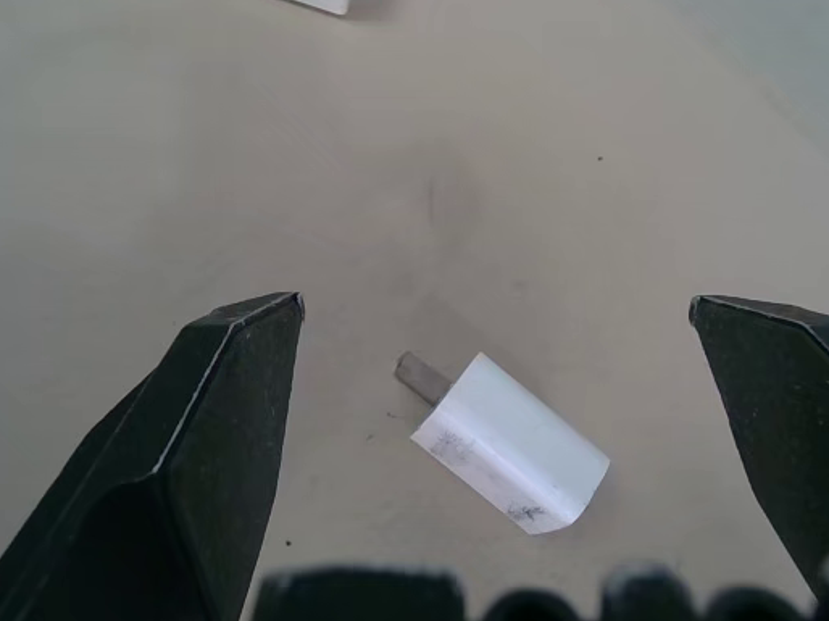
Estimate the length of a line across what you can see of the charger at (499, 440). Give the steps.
True size ≈ 6.9 cm
Edge pixels: (401, 358), (584, 511)
Size in the image = √((584 − 401)² + (511 − 358)²) = 239 px
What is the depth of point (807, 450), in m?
0.074
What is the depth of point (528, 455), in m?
0.164
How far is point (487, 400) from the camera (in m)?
0.167
